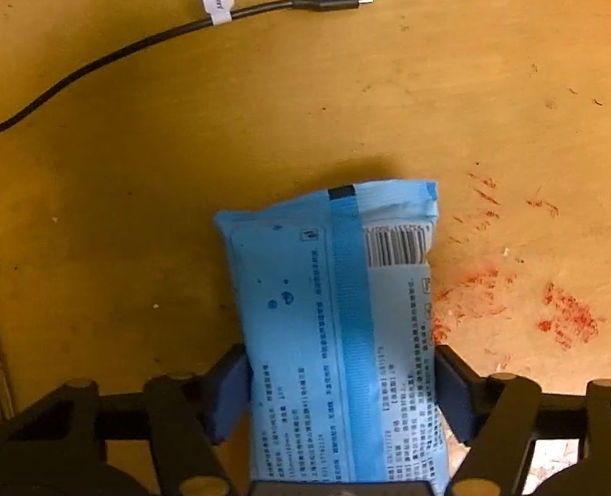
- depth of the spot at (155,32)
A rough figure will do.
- It's 18 centimetres away.
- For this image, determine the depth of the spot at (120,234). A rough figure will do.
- Roughly 18 centimetres from the viewpoint.
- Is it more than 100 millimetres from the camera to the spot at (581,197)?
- Yes.
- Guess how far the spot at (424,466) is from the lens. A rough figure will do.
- Its depth is about 13 centimetres.
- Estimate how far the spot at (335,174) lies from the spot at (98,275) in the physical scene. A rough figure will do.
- Roughly 10 centimetres in a straight line.
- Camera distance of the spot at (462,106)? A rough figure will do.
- The depth is 17 centimetres.
